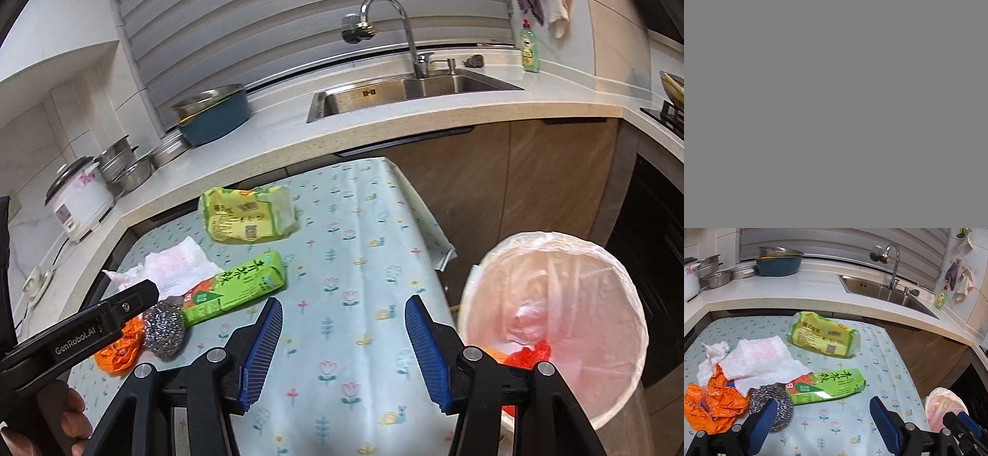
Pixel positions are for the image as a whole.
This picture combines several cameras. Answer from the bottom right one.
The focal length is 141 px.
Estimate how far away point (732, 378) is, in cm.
22.2
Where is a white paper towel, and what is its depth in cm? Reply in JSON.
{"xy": [760, 360], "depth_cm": 26.1}
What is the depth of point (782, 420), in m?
0.187
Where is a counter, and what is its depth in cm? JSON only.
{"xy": [813, 287], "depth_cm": 51.9}
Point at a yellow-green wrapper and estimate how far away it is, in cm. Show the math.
Location: (822, 337)
Edge pixels: (791, 324), (859, 346)
Size in pixels = √((859 - 791)² + (346 - 324)²) = 71 px
Real size ≈ 17.1 cm
Distance from the camera = focal length × real size / size in pixels = 141 × 17.1 / 71 = 34.0 cm
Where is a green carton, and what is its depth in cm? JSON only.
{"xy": [829, 387], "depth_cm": 25.5}
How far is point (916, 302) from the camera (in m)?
0.738
